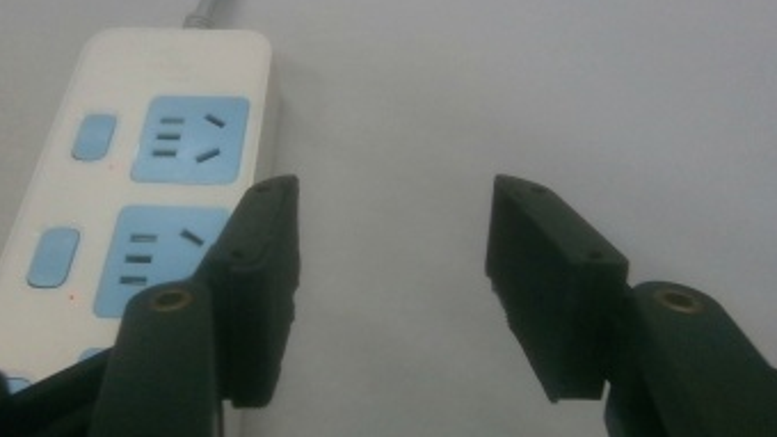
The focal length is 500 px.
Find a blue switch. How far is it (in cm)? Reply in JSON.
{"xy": [53, 255], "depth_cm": 14.2}
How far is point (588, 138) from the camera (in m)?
0.199
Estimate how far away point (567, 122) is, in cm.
20.3
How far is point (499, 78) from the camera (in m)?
0.213
